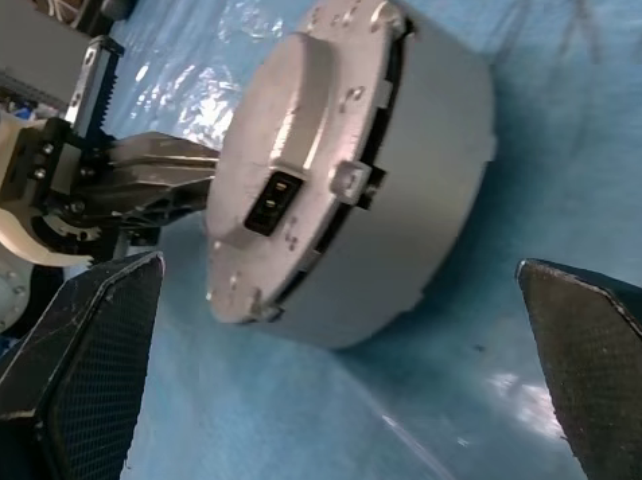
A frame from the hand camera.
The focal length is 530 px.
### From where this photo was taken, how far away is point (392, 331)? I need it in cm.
14.0cm

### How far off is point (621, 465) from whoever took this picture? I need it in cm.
7.6cm

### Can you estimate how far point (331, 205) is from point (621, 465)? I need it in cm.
5.8cm

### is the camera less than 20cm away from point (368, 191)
yes

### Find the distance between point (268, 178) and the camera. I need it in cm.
10.9cm

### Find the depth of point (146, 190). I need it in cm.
18.1cm

